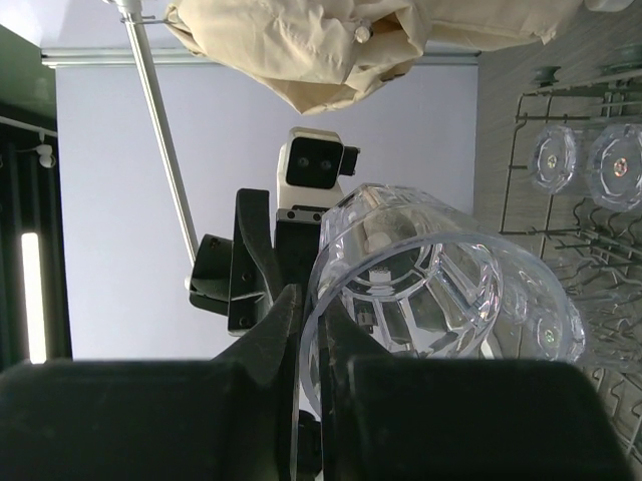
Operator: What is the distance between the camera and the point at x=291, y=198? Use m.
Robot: It's roughly 0.306m from the lens.
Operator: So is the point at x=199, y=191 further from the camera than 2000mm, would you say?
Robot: Nope
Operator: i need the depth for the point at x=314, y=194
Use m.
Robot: About 0.312m from the camera.
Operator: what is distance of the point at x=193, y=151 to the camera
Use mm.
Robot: 890mm.
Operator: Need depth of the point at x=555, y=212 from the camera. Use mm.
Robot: About 533mm from the camera.
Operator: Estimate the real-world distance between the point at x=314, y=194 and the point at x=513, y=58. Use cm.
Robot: Somewhere around 55.3cm.
